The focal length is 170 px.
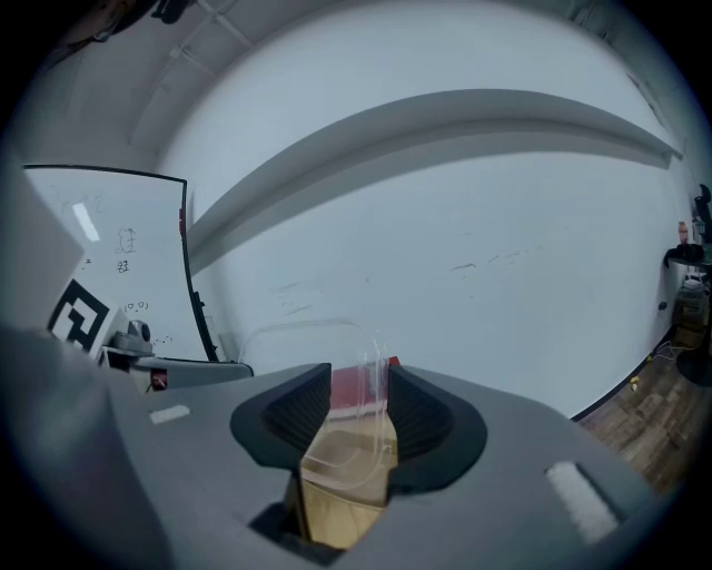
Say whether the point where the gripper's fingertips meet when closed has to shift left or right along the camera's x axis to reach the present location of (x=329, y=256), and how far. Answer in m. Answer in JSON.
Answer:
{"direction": "left", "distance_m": 0.092}

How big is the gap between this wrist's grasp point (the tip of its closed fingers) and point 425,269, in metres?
0.450

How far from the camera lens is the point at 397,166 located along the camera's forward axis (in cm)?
48.7

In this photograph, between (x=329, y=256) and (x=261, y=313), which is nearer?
(x=329, y=256)

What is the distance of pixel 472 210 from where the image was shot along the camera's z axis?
43.9 cm

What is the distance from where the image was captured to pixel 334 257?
57.1cm

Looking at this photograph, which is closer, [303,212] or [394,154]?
[394,154]

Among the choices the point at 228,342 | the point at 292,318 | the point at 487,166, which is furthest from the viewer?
the point at 228,342

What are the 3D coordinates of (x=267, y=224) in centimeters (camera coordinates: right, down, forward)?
(-38.3, -24.1, 64.0)

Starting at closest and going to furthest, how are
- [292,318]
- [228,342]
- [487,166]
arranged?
[487,166]
[292,318]
[228,342]

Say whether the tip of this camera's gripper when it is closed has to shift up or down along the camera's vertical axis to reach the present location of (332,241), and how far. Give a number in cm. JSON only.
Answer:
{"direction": "up", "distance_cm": 19.2}

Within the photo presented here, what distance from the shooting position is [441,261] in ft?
1.571

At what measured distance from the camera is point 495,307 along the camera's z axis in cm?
43.6

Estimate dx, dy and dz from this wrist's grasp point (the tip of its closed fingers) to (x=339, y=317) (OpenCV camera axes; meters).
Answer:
(-0.057, 0.076, 0.473)

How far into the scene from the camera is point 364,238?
53.8cm

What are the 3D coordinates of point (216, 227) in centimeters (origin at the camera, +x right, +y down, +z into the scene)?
(-74.6, -28.2, 70.8)

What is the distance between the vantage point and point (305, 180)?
577 mm

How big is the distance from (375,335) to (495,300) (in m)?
0.404

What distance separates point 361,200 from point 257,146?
429 mm

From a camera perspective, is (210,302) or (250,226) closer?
(250,226)

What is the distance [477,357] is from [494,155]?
0.684 m

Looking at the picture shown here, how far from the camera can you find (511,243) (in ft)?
1.348

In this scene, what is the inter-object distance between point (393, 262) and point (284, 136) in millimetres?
543

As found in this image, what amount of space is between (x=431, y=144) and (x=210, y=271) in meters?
1.219

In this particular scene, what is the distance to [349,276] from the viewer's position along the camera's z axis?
56.0cm

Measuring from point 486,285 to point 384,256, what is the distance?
0.335 metres

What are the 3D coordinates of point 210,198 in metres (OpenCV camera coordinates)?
(-0.622, -0.348, 0.531)
